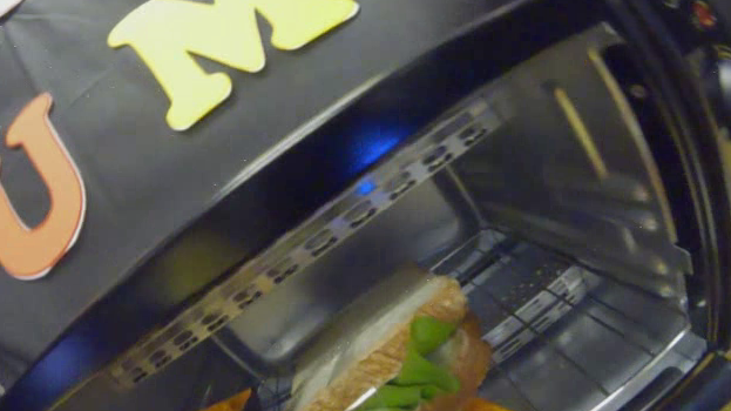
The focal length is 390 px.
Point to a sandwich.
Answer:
(383, 379)

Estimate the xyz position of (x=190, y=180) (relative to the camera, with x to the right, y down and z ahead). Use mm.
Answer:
(-241, -45, 486)

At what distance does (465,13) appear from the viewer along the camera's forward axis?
1.747ft

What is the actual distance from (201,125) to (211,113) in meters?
0.024

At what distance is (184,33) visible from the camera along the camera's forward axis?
49.9 cm

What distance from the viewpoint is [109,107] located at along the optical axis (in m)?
0.477

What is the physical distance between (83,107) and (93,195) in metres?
0.171

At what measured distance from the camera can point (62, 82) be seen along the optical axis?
1.517 ft

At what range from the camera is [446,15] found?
1.747 feet

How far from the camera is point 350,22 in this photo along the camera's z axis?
1.739 ft

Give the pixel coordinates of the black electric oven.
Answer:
[664, 203]

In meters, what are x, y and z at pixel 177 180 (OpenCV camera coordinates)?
(-0.262, -0.046, 0.486)

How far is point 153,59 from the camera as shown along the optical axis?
491 mm

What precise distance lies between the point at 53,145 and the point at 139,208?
9.04 inches

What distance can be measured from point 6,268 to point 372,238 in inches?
27.27

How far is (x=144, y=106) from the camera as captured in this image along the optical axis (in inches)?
19.09
